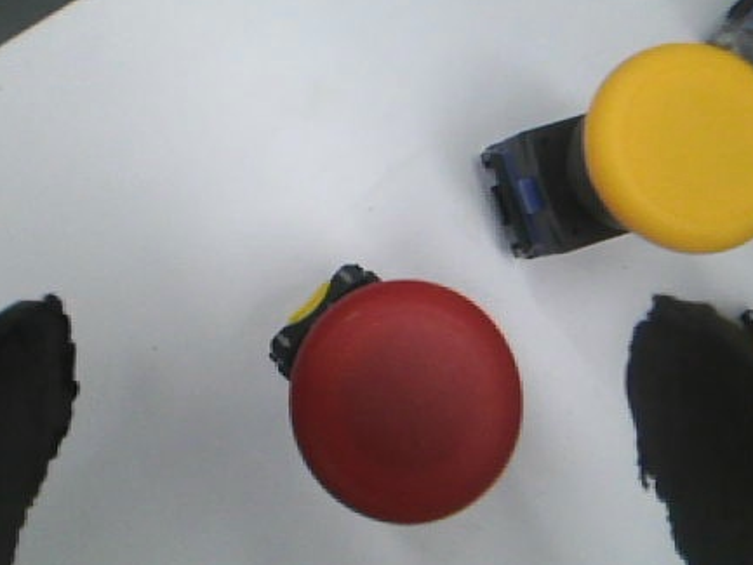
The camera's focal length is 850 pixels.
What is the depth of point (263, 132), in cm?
21.8
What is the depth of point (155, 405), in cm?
20.4
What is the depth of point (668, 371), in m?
0.101
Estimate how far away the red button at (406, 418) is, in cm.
13.3
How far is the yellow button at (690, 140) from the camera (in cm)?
15.2
